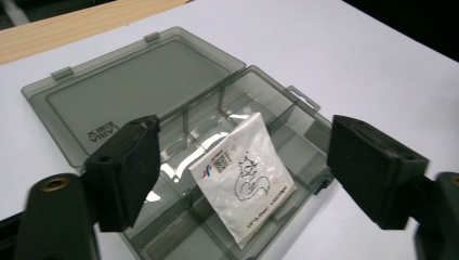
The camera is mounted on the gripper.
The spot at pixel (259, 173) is 2.9 cm above the work surface.
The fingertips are 11.7 cm off the work surface.
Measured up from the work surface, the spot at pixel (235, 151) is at 4.4 cm.
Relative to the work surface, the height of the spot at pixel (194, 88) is 0.0 cm.
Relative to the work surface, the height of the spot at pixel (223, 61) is 1.6 cm.
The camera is 20.9 cm above the work surface.
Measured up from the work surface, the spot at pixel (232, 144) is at 5.0 cm.
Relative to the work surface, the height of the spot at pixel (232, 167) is 3.9 cm.
